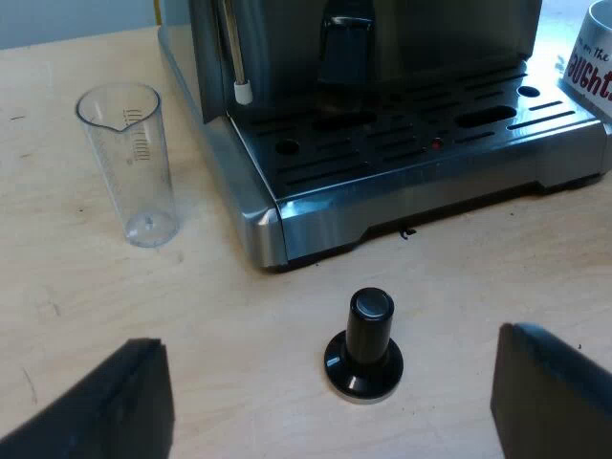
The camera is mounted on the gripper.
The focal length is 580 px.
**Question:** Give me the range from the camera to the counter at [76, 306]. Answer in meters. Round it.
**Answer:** 0.40 meters

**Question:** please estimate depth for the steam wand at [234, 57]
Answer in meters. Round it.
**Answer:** 0.41 meters

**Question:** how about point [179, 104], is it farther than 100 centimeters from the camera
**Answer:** no

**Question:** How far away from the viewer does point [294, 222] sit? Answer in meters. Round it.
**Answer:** 0.39 meters

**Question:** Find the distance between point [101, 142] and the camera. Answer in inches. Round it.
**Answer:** 14 inches

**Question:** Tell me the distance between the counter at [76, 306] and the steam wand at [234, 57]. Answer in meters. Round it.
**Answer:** 0.20 meters

